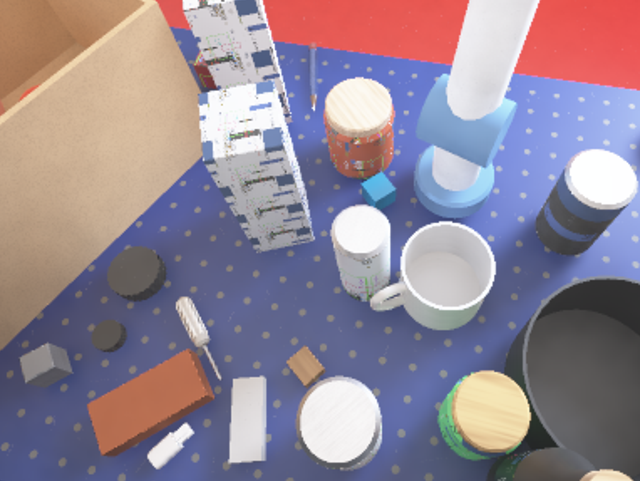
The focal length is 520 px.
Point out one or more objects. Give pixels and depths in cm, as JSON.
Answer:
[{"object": "mug", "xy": [441, 277], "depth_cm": 57.0}, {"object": "block", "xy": [379, 191], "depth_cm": 59.2}, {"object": "jar", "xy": [359, 128], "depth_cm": 54.1}]

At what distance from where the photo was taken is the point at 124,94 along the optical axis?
520 millimetres

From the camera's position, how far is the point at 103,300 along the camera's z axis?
24.08 inches

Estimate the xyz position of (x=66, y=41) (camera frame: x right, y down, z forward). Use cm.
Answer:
(-36.3, -29.0, 76.2)

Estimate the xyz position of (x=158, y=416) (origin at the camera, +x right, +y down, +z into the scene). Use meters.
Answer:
(-0.151, 0.164, 0.527)

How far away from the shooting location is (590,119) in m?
0.630

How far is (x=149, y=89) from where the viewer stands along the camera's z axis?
0.541 m

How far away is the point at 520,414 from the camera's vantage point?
40.8 centimetres

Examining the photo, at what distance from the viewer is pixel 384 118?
54.3cm

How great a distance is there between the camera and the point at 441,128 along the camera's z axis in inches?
18.82

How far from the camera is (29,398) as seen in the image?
579 millimetres
